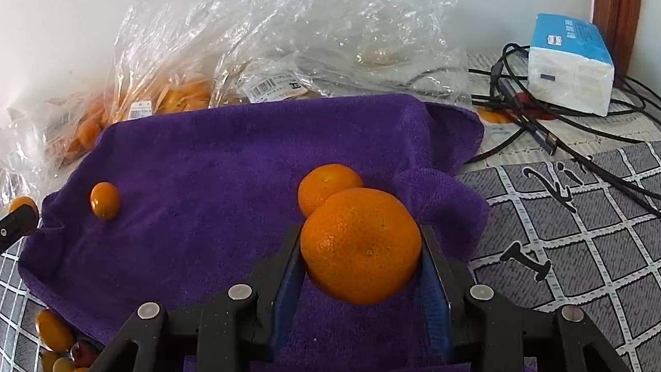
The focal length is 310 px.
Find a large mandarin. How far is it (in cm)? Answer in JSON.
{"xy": [361, 244], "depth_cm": 9.4}
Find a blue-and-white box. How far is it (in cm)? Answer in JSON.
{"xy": [570, 72], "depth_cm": 23.3}
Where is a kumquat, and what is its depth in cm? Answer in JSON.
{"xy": [104, 199], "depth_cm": 19.7}
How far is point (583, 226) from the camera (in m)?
0.159
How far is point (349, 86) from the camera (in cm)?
27.0
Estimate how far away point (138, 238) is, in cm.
19.1
